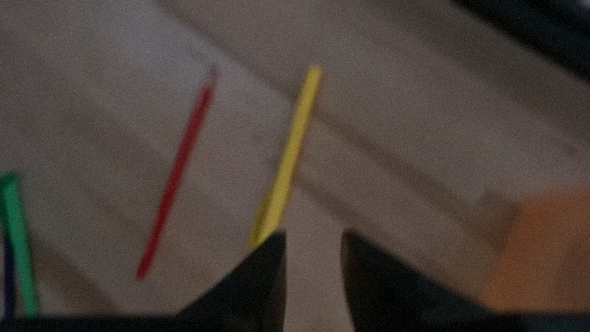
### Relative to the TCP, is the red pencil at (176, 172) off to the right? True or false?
False.

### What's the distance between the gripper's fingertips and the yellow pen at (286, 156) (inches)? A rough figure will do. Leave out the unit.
5

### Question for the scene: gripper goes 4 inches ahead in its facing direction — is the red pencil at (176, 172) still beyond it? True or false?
True.

